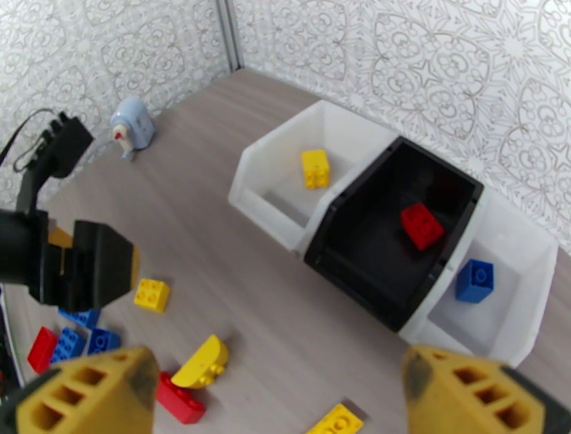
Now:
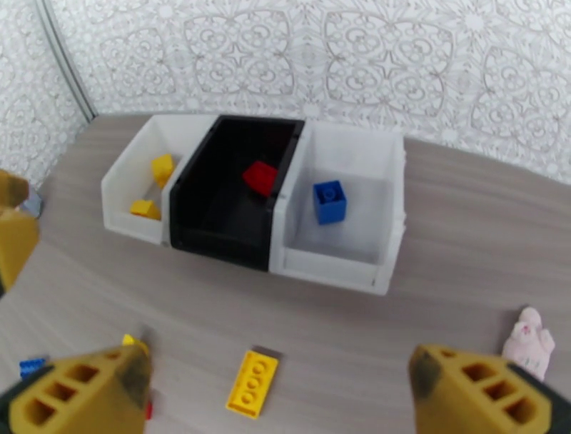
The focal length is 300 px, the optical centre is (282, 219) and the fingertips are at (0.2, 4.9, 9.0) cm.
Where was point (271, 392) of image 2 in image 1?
out of view
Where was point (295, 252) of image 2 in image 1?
[433, 327]
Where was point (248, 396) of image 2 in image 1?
out of view
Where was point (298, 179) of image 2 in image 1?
[466, 252]
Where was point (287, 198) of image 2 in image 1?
[453, 272]
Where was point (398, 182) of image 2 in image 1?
[544, 295]
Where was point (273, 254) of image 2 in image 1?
[412, 320]
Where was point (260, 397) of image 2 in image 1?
out of view
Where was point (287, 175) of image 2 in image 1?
[458, 244]
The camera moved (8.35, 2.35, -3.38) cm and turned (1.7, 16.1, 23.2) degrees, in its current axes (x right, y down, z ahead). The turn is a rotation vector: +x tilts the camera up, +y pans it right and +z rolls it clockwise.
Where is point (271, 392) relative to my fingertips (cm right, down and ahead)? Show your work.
In image 1: out of view, so can't triangulate
Estimated depth ≈ 25.1 cm
Right of the camera ≈ -1.0 cm
Down from the camera ≈ 16.6 cm
Offset = (right, down, depth) - fingertips = (-1.0, 16.6, 25.1) - (0.2, 4.9, 9.0) = (-1.2, 11.7, 16.1) cm
Between the fingers? no
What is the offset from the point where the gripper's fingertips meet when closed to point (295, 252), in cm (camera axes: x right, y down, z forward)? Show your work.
In image 1: (433, 327)
Lens distortion: too large to triangulate
Estimated depth ≈ 28.7 cm
Right of the camera = (x - centre x) · depth / focal length = (295 - 282) · 28.7 / 300 = 1.2 cm
Down from the camera = (y - centre y) · depth / focal length = (252 - 219) · 28.7 / 300 = 3.2 cm
Offset = (right, down, depth) - fingertips = (1.2, 3.2, 28.7) - (0.2, 4.9, 9.0) = (1.0, -1.7, 19.7) cm
Between the fingers? no
